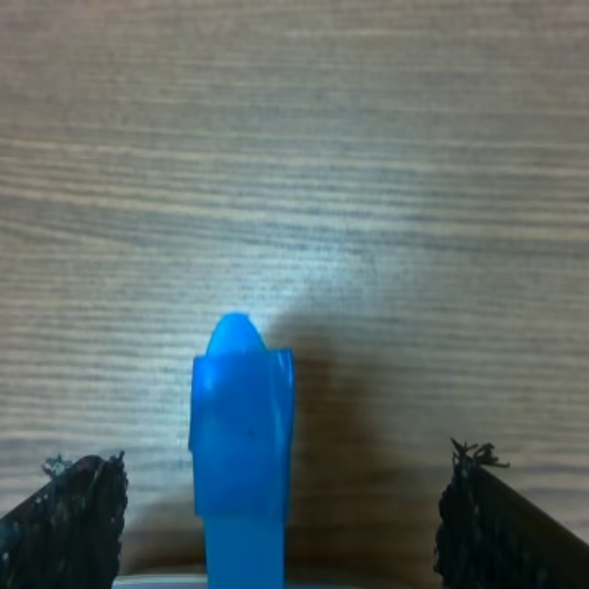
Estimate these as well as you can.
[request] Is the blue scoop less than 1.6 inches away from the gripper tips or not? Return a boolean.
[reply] True
